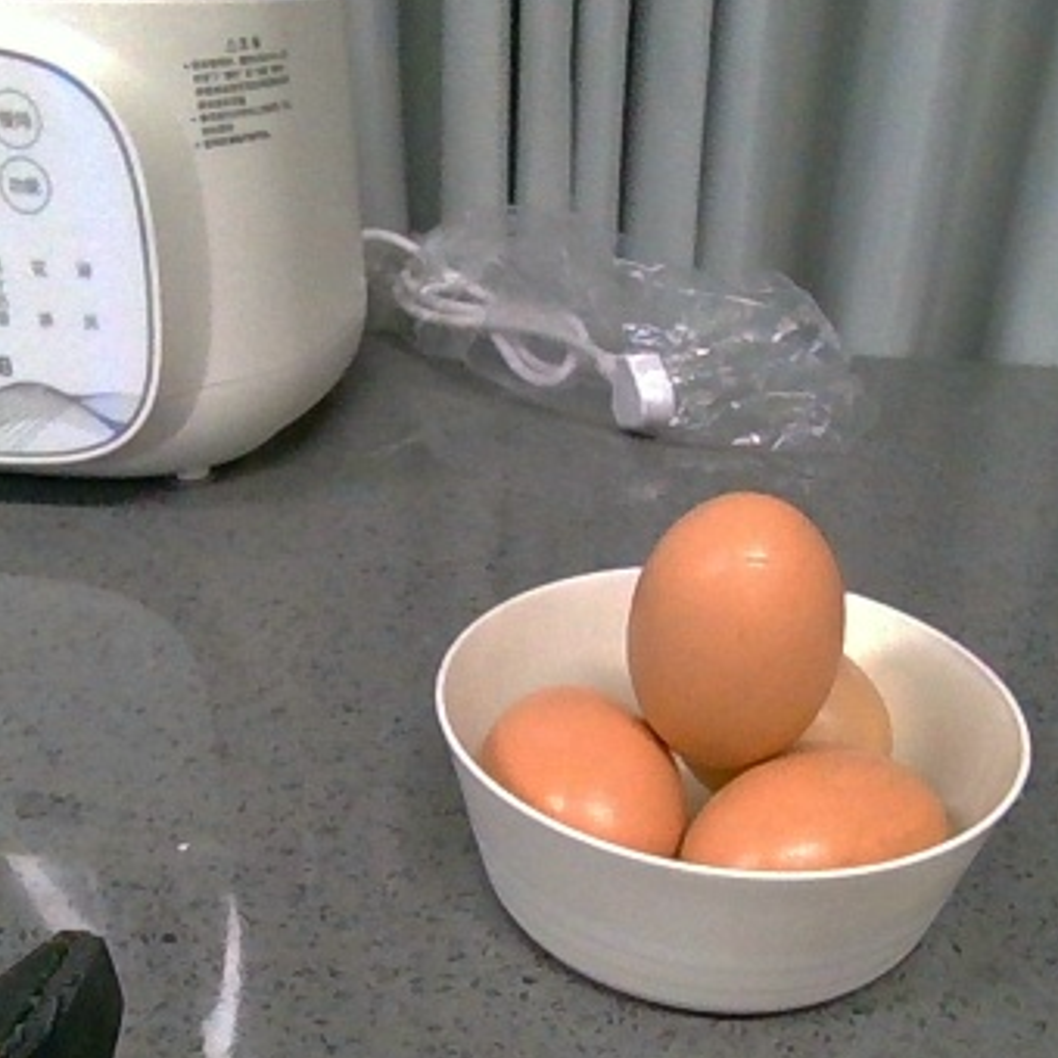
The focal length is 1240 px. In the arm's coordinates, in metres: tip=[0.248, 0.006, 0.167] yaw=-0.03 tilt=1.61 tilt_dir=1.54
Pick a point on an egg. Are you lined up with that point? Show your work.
Egg: pixel (735, 633)
Spot straight below the gripper: below the image
Gap right in the image: about 0.036 m
Gap up in the image: about 0.132 m
Image right, in the arm's axes = (cos(yaw), sin(yaw)) = (cos(-0.03), sin(-0.03)) = (1.000, -0.030)
Image up, in the arm's axes = (-sin(yaw), cos(yaw)) = (0.030, 1.000)
Move = gap right * image right + gap up * image up = 0.036 * (1.000, -0.030) + 0.132 * (0.030, 1.000) = (0.040, 0.131) m
Goal = tip + move = (0.248, 0.006) + (0.040, 0.131) = (0.288, 0.137) m
Length of the move = sqrt(0.040^2 + 0.131^2) = 0.137 m
Lined up (within 0.02 m)? 0.137 >= 0.02, so no
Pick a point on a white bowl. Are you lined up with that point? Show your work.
White bowl: pixel (735, 913)
Spot straight below the gripper: below the image
Gap right in the image: about 0.031 m
Gap up in the image: about 0.090 m
Image right, in the arm's axes = (cos(yaw), sin(yaw)) = (cos(-0.03), sin(-0.03)) = (1.000, -0.030)
Image up, in the arm's axes = (-sin(yaw), cos(yaw)) = (0.030, 1.000)
Move = gap right * image right + gap up * image up = 0.031 * (1.000, -0.030) + 0.090 * (0.030, 1.000) = (0.034, 0.089) m
Goal = tip + move = (0.248, 0.006) + (0.034, 0.089) = (0.282, 0.095) m
Length of the move = sqrt(0.034^2 + 0.089^2) = 0.095 m
Lined up (within 0.02 m)? 0.095 >= 0.02, so no
